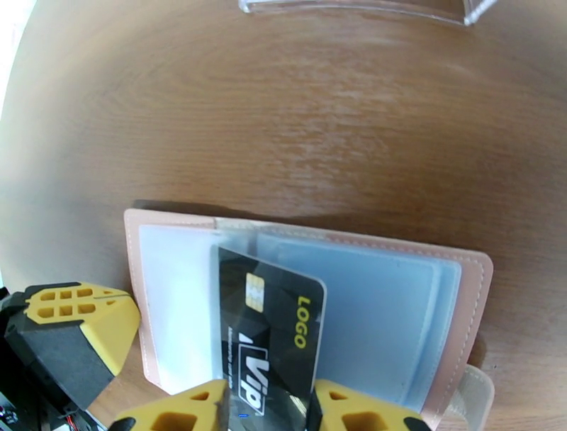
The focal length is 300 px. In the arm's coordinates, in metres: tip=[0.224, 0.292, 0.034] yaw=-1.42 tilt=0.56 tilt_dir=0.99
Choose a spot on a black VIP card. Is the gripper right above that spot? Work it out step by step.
Black VIP card: at (272, 305)
Going straight down, the gripper lands at: (286, 381)
Gap right in the image ≈ -0.004 m
Gap up in the image ≈ 0.028 m
Image right, in the arm's axes = (cos(yaw), sin(yaw)) = (cos(-1.42), sin(-1.42)) = (0.150, -0.989)
Image up, in the arm's axes = (-sin(yaw), cos(yaw)) = (0.989, 0.150)
Move = gap right · image right + gap up · image up = -0.004 · (0.150, -0.989) + 0.028 · (0.989, 0.150) = (0.027, 0.008) m
New position = tip + move = (0.224, 0.292) + (0.027, 0.008) = (0.251, 0.300) m
Length of the move = √(0.027² + 0.008²) = 0.028 m
Lined up (within 0.02 m)? 0.028 ≥ 0.02, so no
